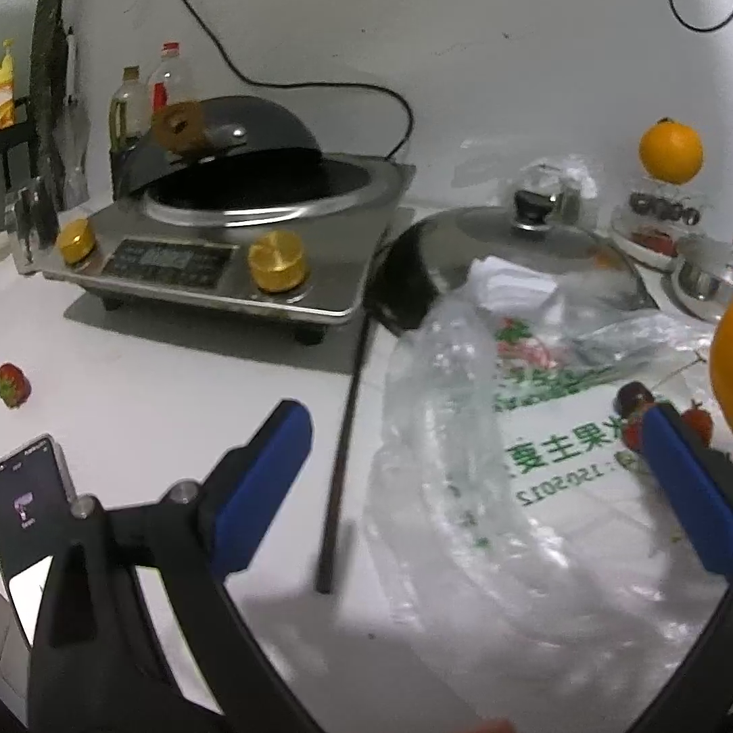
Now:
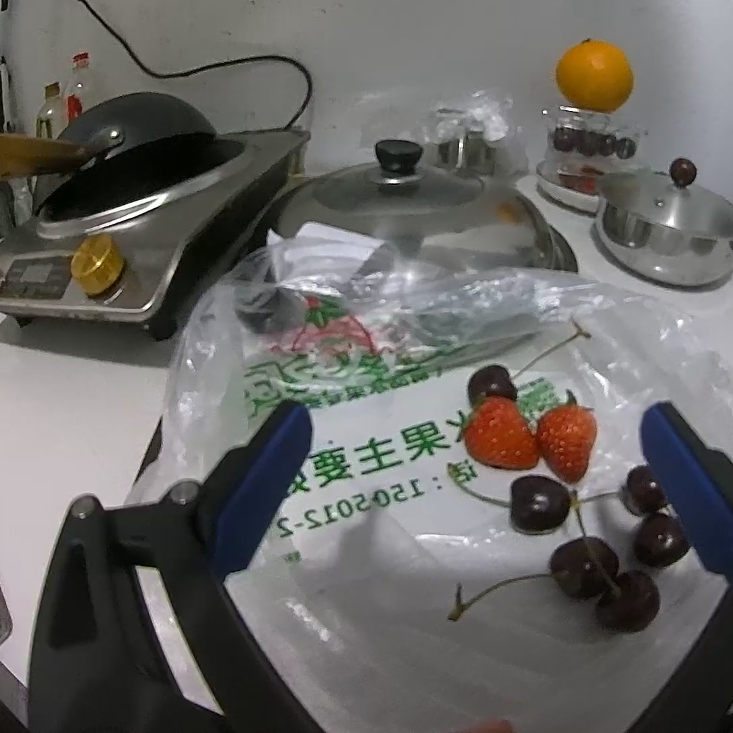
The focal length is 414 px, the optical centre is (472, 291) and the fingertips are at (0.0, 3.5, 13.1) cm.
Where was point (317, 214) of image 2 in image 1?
[476, 247]
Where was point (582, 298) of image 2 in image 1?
[702, 334]
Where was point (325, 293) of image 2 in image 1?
[520, 317]
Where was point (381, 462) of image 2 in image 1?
[564, 453]
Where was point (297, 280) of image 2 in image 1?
[496, 303]
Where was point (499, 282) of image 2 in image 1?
[646, 319]
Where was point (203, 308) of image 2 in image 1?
[448, 320]
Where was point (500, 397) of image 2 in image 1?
[645, 404]
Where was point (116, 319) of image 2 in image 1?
[302, 319]
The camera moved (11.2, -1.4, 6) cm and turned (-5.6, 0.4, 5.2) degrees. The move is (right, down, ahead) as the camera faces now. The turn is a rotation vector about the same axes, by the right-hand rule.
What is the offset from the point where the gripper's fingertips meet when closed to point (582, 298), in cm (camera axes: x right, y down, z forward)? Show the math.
Same point in image 1: (702, 334)
Lens distortion: too large to triangulate
Depth ≈ 22.2 cm
Right of the camera = (x - centre x) * depth / focal length = (582 - 472) * 22.2 / 414 = 5.9 cm
Down from the camera = (y - centre y) * depth / focal length = (298 - 291) * 22.2 / 414 = 0.4 cm
From the fingertips = (right, down, depth) - fingertips = (5.9, 0.4, 22.2) - (0.0, 3.5, 13.1) = (5.9, -3.1, 9.1) cm
Would closing now pinch that exact spot? no
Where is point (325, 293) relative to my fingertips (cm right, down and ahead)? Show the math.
Same point in image 1: (520, 317)
Lens distortion: small
Without the rotation = (520, 317) rotated by (5.6, -0.4, -5.2) degrees = (517, 272)
Shift in x = 517 - 325 = 192 px
Pixels from centre = 517 - 472 = 45 px
Depth = (focal length * move right - pixels from centre * move ahead) / shift = (414 * 11.2 - 45 * 6) / 192 = (4636.8 - 270) / 192 = 4366.8 / 192 = 22.7 cm
Right of the camera ≈ -8.5 cm
Down from the camera ≈ 0.1 cm
From the fingertips = (right, down, depth) - fingertips = (-8.5, 0.1, 22.7) - (0.0, 3.5, 13.1) = (-8.5, -3.4, 9.6) cm
Would closing now pinch that exact spot? no
